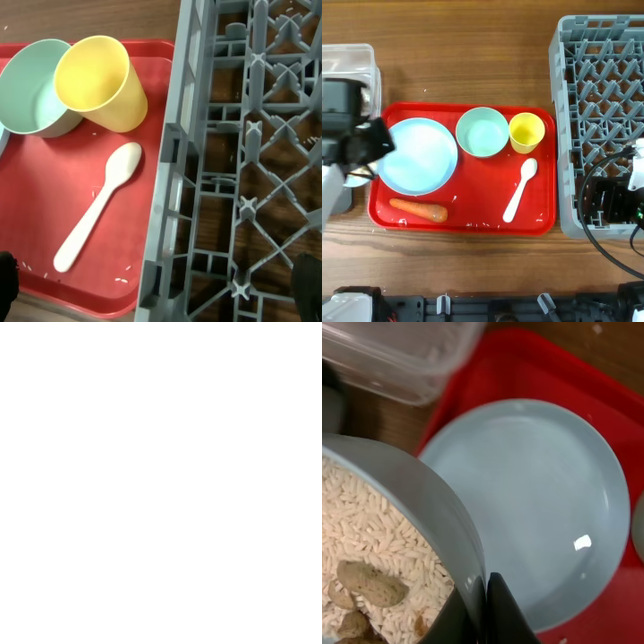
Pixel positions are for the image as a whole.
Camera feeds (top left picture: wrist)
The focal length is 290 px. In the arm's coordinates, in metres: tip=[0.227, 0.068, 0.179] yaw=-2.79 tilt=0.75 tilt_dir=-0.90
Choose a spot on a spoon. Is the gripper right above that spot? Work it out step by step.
Spoon: pixel (97, 206)
Where the gripper would land: (210, 252)
Offset right in the image ≈ -0.119 m
Offset up in the image ≈ 0.046 m
Image right, in the arm's axes = (cos(yaw), sin(yaw)) = (cos(-2.79), sin(-2.79)) = (-0.939, -0.344)
Image up, in the arm's axes = (-sin(yaw), cos(yaw)) = (0.344, -0.939)
Move = offset right · image right + offset up · image up = -0.119 · (-0.939, -0.344) + 0.046 · (0.344, -0.939) = (0.128, -0.002) m
Goal = tip + move = (0.227, 0.068) + (0.128, -0.002) = (0.355, 0.066) m
Distance to move = √(0.128² + (-0.002)²) = 0.128 m
Lined up (within 0.02 m)? 0.128 ≥ 0.02, so no
